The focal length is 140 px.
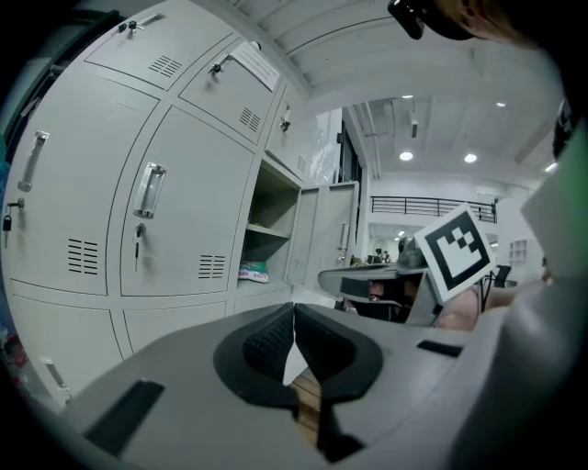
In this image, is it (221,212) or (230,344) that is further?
(221,212)

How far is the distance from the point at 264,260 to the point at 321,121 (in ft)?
6.835

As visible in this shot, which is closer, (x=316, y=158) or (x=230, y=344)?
(x=230, y=344)

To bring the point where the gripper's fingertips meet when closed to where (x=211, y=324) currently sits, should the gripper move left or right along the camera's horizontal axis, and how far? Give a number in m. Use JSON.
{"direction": "left", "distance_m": 0.056}

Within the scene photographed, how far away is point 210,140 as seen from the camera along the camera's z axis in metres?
0.276

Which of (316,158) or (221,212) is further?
(316,158)

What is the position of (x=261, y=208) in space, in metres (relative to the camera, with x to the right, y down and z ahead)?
(-0.200, -0.161, 0.831)

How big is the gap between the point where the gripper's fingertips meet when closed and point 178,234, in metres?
0.302

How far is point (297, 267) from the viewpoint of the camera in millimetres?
570

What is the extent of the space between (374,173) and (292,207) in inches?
254.94

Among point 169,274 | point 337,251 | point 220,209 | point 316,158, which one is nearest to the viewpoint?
point 169,274

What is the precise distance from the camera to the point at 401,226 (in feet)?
15.424

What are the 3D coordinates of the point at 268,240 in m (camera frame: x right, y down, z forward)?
(-0.138, 0.034, 0.752)

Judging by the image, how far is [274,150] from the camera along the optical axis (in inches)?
17.24

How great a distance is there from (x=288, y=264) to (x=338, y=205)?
32.5cm

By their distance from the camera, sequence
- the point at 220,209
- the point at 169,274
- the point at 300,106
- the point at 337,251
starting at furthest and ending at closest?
the point at 300,106
the point at 337,251
the point at 220,209
the point at 169,274

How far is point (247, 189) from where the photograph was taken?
38.7cm

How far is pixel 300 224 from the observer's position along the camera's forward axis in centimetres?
59.2

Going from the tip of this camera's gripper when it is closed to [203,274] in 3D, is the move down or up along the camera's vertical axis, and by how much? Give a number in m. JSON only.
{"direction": "down", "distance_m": 0.045}

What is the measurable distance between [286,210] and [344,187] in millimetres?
319

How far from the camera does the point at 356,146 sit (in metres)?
4.161

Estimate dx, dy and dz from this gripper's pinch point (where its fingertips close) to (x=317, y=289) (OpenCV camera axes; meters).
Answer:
(0.080, 0.152, 0.383)

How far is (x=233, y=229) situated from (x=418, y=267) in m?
0.389

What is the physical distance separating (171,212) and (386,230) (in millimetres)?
6243

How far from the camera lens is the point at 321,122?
5.463ft

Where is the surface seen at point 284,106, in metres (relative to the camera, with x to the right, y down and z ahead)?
(-0.039, -0.524, 0.441)

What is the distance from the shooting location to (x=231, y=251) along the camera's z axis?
14.53 inches
